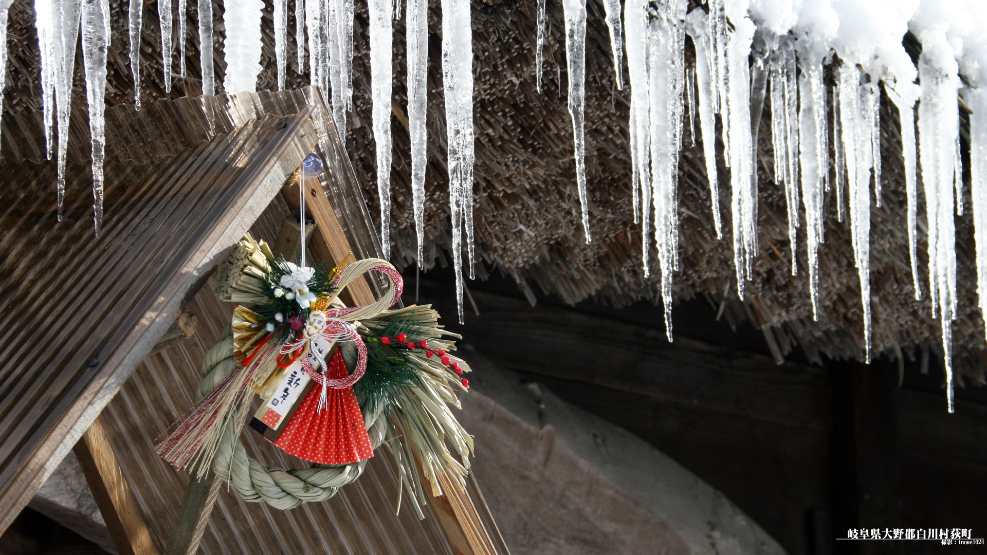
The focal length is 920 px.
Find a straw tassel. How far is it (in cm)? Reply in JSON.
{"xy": [213, 414], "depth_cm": 85.5}
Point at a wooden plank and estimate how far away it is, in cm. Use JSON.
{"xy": [329, 237], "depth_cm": 96.3}
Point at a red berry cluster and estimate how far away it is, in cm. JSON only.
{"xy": [427, 353], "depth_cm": 91.8}
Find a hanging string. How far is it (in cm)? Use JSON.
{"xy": [306, 175], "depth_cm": 93.2}
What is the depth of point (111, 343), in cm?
74.8
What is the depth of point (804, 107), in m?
1.31
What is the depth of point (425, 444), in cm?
92.4
